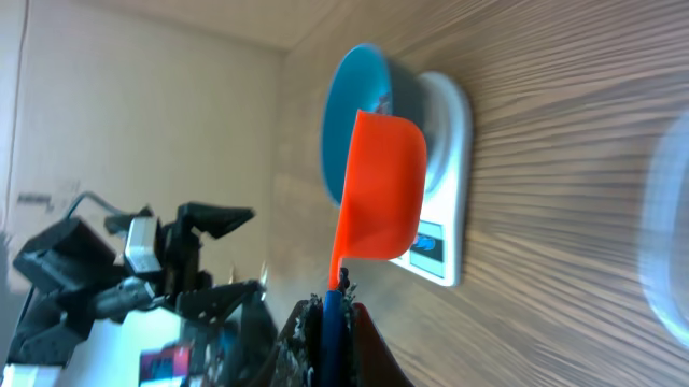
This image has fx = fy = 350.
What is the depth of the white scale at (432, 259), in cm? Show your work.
Actual span ≈ 21.2 cm
Edge pixels: (425, 277), (442, 75)
Span in the image = sqrt((442 - 425)^2 + (277 - 75)^2) = 203 px
Distance = focal length * actual span / span in the image = 350 * 21.2 / 203 = 36.6 cm
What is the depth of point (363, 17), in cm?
60.5
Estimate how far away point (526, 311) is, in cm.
27.6
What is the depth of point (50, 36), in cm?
83.3
